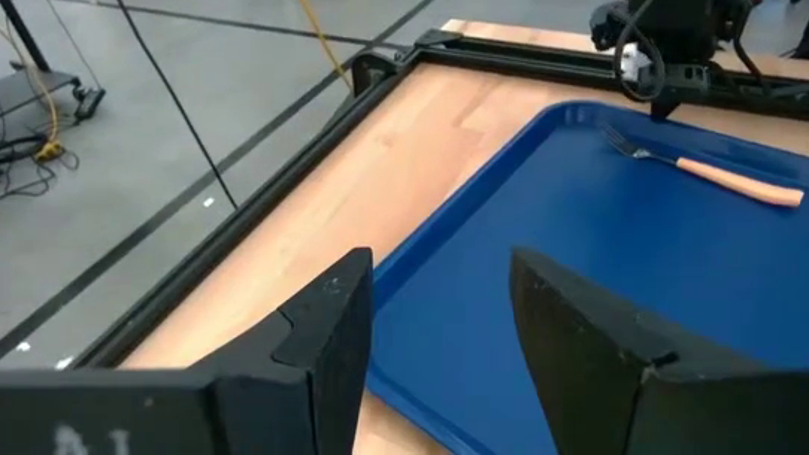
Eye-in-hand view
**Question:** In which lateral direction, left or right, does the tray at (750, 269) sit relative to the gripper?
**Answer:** Looks like right.

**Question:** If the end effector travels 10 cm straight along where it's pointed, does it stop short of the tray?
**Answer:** Yes.

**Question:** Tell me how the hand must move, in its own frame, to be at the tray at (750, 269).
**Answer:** It's 28.4 cm to the right, 14.3 cm down and 25.8 cm forward in the gripper's frame.

